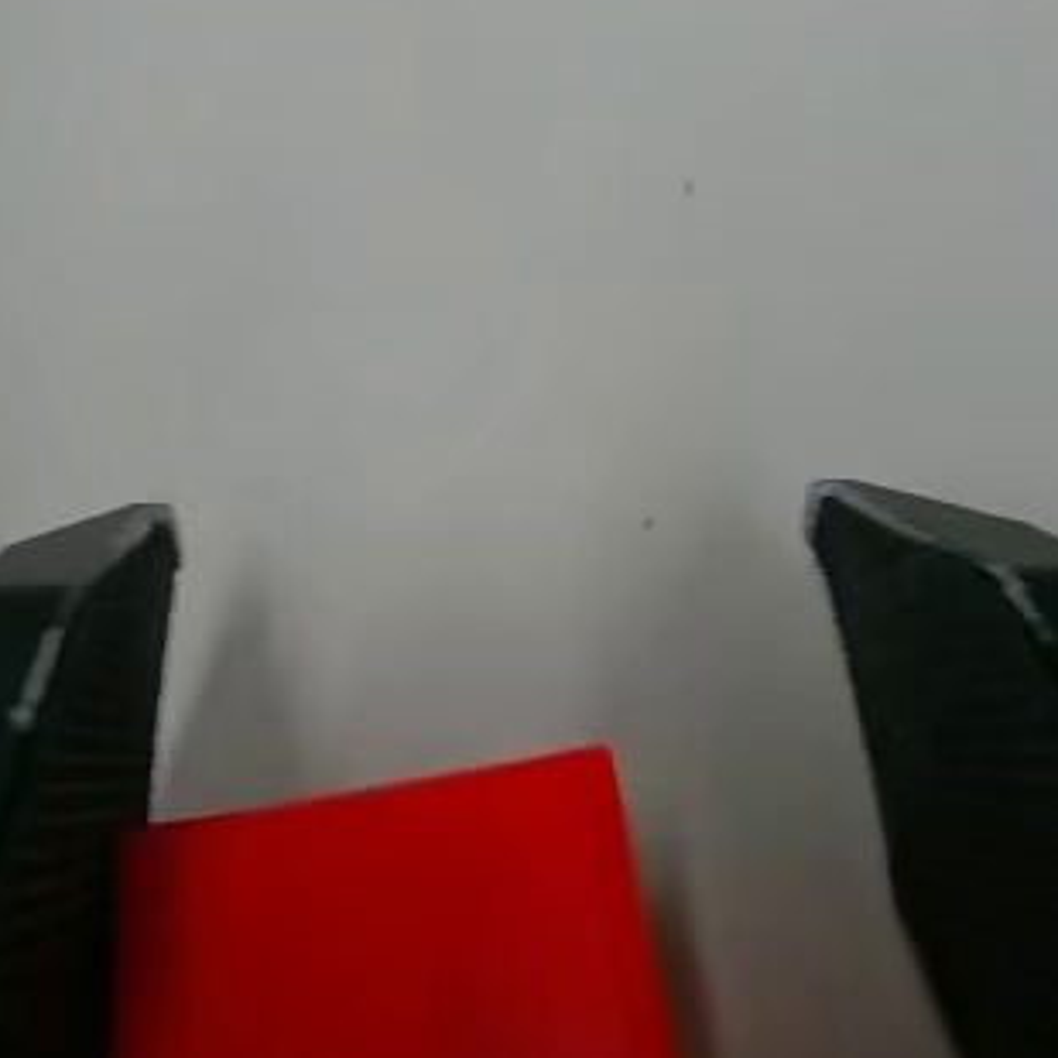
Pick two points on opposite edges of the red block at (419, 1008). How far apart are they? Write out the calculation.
True size ~ 3.0 cm
Edges: (118, 1008), (665, 1008)
Apparent size = 665 - 118 = 547 px
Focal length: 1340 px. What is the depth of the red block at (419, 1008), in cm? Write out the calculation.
Depth = focal length * true size / apparent size = 1340 * 3.0 / 547 = 7.3 cm
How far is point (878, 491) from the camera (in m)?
0.102
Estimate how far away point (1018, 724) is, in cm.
7.1
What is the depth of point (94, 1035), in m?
0.072
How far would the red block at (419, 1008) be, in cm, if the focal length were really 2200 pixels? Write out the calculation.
Depth = focal length * true size / apparent size = 2200 * 3.0 / 547 = 12.1 cm
